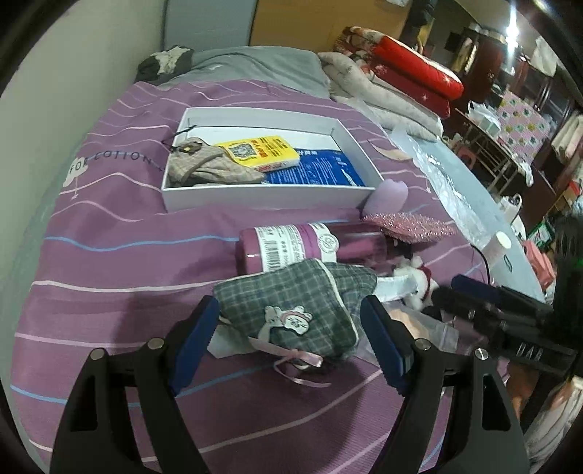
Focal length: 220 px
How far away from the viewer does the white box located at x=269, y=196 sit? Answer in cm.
22.0
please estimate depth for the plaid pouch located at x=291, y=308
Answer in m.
0.137
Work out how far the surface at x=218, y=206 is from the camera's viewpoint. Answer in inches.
8.3
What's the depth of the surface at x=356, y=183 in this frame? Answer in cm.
30.2
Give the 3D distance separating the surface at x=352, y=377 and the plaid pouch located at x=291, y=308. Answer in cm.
6.7
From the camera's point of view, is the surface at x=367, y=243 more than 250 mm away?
no
